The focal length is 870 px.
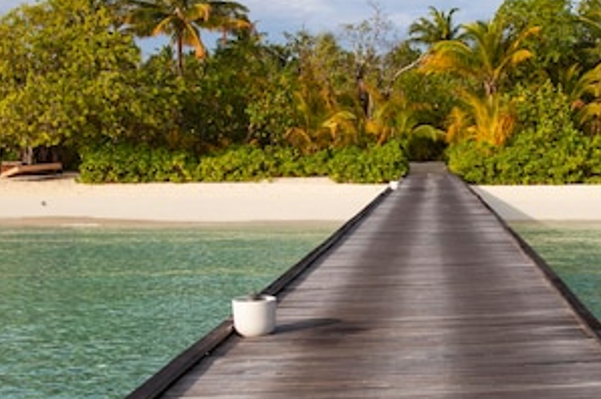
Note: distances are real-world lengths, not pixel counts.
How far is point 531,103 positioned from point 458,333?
21.4 m

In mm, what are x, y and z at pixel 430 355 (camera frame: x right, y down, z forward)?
(806, 966, 5405)

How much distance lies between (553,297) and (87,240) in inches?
439

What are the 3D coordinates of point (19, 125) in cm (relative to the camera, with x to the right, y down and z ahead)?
(-784, -212, 2606)

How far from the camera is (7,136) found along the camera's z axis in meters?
26.4

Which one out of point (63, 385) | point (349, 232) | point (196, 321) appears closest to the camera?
point (63, 385)

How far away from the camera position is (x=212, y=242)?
52.5ft

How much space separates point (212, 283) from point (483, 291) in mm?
4986

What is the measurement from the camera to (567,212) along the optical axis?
19.2m

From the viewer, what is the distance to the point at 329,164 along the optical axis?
25743 millimetres

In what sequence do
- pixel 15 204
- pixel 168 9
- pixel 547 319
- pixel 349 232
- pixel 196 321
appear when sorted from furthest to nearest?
1. pixel 168 9
2. pixel 15 204
3. pixel 349 232
4. pixel 196 321
5. pixel 547 319

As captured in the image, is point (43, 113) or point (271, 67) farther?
point (271, 67)

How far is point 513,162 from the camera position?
24.9 metres

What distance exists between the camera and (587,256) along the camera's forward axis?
1310cm

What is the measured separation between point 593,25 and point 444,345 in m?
31.2

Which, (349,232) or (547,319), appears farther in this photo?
(349,232)

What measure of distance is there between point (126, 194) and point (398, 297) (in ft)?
55.2

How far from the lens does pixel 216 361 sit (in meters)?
5.50

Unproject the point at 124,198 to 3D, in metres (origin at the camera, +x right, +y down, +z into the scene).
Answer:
(-4.35, -0.05, 22.86)

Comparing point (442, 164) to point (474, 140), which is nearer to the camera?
point (474, 140)

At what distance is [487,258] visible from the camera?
9579mm

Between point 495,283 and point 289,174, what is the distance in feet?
59.7

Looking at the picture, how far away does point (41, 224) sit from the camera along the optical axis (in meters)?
19.4
